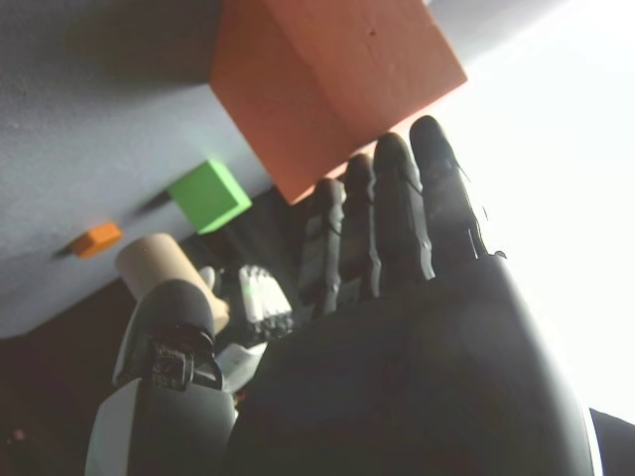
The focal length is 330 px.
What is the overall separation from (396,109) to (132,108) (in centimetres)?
16.2

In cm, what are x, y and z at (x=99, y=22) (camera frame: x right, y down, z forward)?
(-9.9, -9.5, 13.1)

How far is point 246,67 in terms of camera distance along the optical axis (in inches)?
7.34

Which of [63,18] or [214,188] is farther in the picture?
[214,188]

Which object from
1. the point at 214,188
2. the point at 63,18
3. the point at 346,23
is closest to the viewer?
the point at 63,18

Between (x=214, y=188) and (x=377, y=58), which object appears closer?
(x=377, y=58)

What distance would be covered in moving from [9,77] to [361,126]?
148 millimetres

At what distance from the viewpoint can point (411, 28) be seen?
0.186 metres

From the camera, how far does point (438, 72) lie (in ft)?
0.637

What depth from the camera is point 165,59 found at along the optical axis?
0.180 meters

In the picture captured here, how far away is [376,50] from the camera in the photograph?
0.568 ft

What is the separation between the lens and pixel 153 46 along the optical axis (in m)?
0.164

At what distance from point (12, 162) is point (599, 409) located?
1.043 metres

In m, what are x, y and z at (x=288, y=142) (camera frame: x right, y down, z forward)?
(-0.032, -0.068, 0.200)

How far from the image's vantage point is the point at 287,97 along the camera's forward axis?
177 mm

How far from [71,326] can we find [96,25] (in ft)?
2.566

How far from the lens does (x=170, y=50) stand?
175mm

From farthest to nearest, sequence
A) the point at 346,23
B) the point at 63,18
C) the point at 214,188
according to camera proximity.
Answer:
the point at 214,188, the point at 346,23, the point at 63,18

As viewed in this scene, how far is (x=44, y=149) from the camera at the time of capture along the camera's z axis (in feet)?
0.596

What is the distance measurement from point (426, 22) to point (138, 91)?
0.175 m

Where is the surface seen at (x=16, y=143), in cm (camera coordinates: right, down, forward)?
(-16.5, -5.6, 16.2)

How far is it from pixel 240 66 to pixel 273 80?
0.030m

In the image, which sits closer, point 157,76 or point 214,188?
point 157,76
